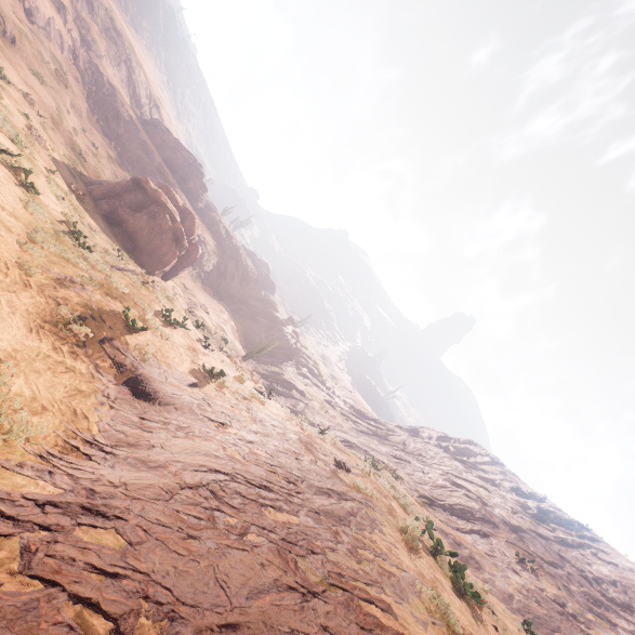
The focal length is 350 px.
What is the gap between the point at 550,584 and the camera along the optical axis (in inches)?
758

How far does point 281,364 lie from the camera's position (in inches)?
1921

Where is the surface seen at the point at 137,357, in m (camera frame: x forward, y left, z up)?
(8.72, 4.59, -1.03)

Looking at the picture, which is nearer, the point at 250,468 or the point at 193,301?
the point at 250,468

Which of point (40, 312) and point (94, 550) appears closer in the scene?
point (94, 550)

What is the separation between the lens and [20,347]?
616cm

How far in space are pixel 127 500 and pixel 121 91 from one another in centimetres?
6083

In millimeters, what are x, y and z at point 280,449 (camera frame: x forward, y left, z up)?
(8707, 942, -3336)

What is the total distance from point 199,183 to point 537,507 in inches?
2338

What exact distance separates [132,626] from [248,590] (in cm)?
134

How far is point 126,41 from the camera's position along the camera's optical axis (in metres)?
49.6

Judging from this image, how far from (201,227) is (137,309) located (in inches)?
1756

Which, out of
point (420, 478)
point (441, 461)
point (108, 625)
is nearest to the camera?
point (108, 625)

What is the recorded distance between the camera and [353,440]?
3172cm

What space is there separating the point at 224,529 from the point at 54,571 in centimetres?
210

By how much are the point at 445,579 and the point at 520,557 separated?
1829 cm

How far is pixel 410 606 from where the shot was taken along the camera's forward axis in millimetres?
5234

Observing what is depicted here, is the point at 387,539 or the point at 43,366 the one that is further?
the point at 387,539

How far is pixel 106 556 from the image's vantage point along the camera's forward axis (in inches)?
138

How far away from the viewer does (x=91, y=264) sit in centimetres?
1098

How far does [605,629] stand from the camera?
55.0 ft

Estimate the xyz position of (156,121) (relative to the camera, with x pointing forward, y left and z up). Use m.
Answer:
(49.79, 23.53, 28.44)

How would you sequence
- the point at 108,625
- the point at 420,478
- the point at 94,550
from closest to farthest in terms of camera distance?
1. the point at 108,625
2. the point at 94,550
3. the point at 420,478
